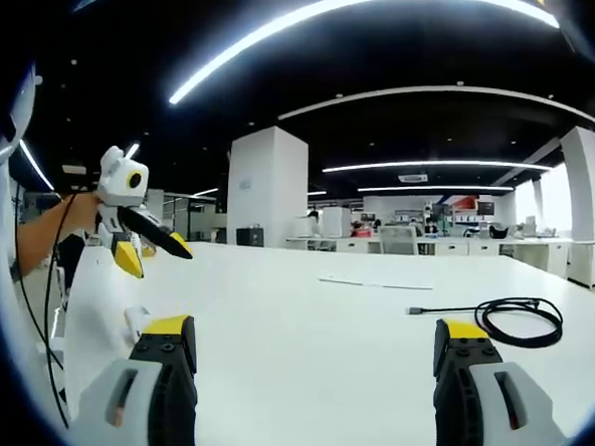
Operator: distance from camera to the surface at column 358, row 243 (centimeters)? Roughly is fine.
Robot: 249 centimeters.
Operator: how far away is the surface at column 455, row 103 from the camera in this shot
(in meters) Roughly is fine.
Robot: 2.15 meters.
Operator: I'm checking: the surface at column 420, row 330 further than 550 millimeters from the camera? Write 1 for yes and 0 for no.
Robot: 0
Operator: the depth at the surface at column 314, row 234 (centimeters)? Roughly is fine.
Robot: 307 centimeters.
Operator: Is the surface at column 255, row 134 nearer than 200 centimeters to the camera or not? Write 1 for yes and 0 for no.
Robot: 0
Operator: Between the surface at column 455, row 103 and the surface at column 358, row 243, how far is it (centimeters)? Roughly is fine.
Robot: 267 centimeters.
